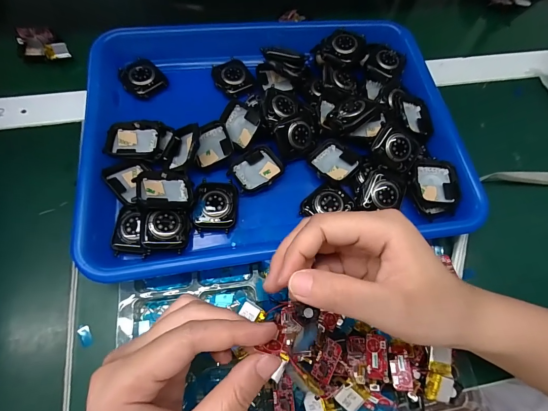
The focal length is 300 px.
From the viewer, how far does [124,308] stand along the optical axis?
22.8 cm

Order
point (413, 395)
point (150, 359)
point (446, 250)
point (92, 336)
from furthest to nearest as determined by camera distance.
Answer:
point (446, 250) > point (92, 336) > point (413, 395) > point (150, 359)

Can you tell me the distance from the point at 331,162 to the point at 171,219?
0.489 feet

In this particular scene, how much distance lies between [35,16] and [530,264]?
62.87 inches

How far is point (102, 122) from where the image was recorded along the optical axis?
261 mm

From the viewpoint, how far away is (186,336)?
14.0 cm

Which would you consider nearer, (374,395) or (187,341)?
(187,341)

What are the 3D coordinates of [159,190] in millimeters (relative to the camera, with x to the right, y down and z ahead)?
(-94, -12, 246)

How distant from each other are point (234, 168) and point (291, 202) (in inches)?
2.36

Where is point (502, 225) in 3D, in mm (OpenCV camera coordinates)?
(232, 21, 303)

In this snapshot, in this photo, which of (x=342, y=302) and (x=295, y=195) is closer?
(x=342, y=302)

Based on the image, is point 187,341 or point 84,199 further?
point 84,199

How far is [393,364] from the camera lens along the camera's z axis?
220mm

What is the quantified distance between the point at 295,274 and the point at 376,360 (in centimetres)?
11.8

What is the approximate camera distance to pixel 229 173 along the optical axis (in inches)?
10.40

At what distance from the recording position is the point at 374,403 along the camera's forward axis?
0.220m

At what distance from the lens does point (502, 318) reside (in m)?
0.171

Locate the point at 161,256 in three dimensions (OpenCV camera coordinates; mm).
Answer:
(-87, 40, 233)

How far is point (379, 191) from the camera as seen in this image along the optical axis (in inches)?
10.01

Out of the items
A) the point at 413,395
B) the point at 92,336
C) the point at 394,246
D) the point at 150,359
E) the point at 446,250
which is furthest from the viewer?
the point at 446,250

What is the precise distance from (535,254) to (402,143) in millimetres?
174

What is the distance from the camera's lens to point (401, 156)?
0.859 ft

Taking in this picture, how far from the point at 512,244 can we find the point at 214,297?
11.52 inches
